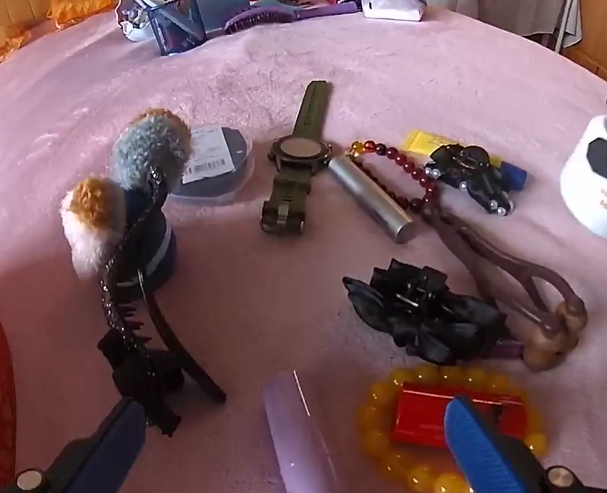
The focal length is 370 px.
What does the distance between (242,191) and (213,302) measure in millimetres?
93

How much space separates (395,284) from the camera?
0.165 metres

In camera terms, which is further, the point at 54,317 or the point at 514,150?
the point at 514,150

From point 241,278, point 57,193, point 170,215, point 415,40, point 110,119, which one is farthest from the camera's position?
point 415,40

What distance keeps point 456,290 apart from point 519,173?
0.124 m

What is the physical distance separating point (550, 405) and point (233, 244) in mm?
190

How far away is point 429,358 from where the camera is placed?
14.8 cm

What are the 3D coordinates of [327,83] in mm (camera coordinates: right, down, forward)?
(27, -179, 378)

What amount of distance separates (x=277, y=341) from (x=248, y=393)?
29 mm

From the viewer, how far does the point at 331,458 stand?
125 mm

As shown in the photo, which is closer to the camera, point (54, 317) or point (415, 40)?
point (54, 317)

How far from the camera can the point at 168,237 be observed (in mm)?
188

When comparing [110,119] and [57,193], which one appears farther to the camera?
[110,119]

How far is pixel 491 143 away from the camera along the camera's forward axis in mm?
288

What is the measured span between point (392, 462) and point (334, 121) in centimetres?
28.0

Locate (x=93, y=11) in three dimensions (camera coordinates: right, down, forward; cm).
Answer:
(-70.3, -85.1, 94.7)

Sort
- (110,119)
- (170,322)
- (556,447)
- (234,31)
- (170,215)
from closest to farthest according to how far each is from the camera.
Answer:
(556,447) → (170,322) → (170,215) → (110,119) → (234,31)

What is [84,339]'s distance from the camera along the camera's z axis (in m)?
0.169

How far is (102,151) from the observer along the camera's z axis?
295 millimetres

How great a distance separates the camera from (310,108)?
0.337m

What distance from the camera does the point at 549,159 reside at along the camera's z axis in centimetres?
27.1

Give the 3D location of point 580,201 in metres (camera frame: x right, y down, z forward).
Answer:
(0.202, -0.041, 0.217)

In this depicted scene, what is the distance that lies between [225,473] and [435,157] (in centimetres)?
23.1
